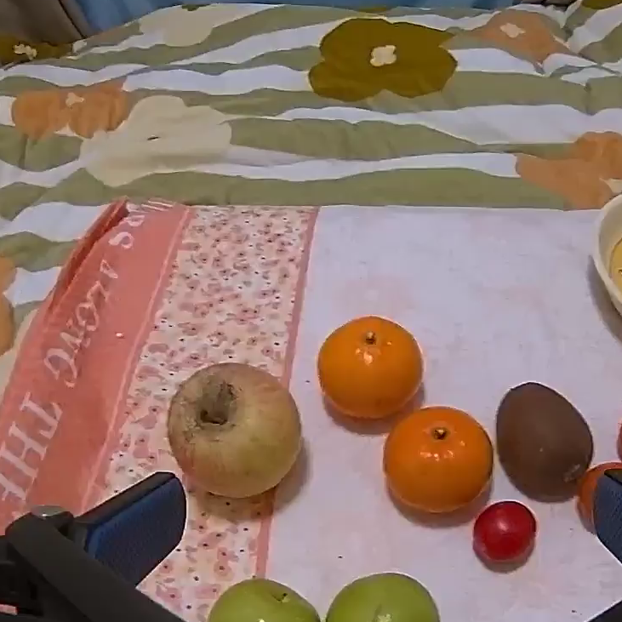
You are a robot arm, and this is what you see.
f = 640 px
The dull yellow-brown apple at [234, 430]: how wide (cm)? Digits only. 7.1
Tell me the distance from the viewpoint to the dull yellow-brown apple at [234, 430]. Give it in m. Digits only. 0.309
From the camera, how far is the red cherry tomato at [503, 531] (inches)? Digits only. 12.0
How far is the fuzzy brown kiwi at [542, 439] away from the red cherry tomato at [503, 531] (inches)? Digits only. 2.2
